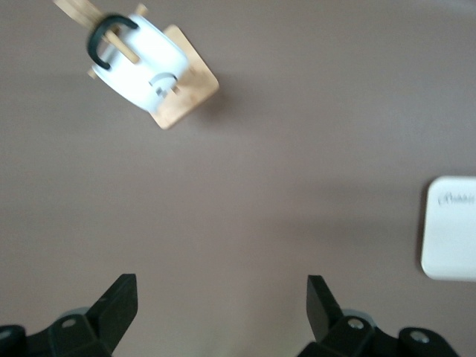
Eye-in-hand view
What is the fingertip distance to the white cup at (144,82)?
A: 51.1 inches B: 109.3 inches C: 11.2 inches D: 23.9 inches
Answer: C
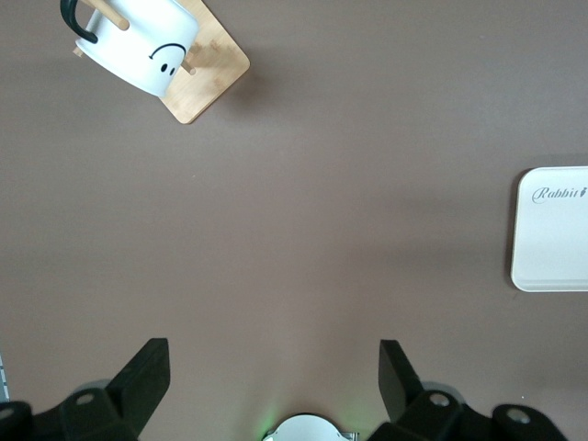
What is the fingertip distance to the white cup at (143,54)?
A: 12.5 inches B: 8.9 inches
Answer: A
